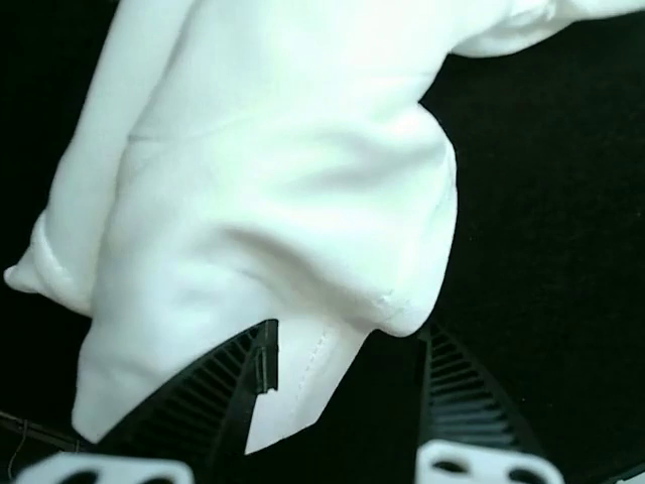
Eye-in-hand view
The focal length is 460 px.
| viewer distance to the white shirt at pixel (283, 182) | 0.127 m |
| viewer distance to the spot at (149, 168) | 0.130 m |
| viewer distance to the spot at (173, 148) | 0.128 m |
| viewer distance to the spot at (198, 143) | 0.126 m |
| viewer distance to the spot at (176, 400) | 0.104 m |
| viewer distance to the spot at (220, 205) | 0.126 m |
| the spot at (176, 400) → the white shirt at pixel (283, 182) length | 0.061 m |
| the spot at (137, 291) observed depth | 0.123 m |
